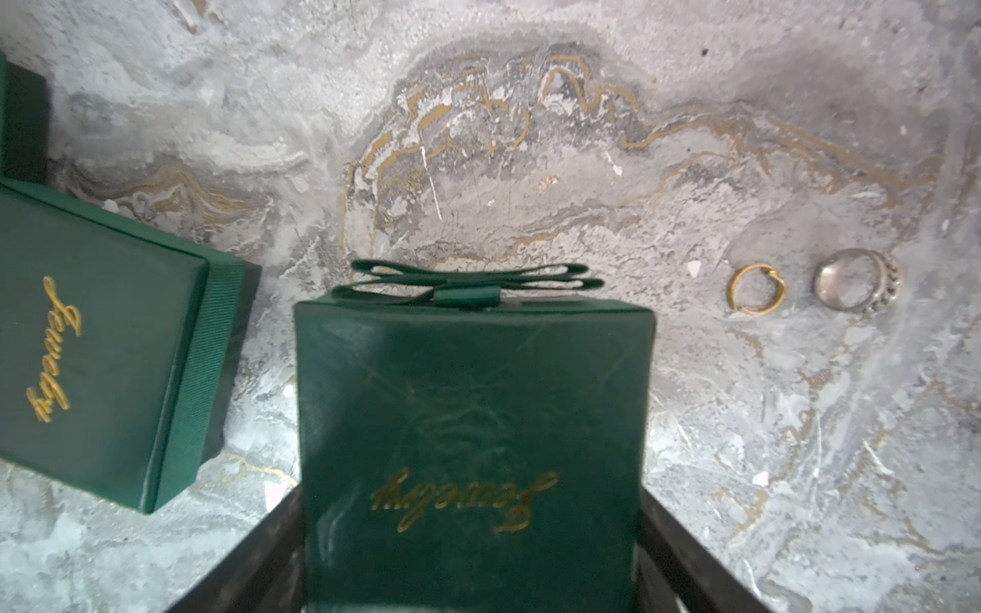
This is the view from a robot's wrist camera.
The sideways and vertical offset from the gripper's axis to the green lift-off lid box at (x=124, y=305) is 0.112 meters to the left and 0.038 meters up.
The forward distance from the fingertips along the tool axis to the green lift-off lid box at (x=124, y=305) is 0.034 meters.
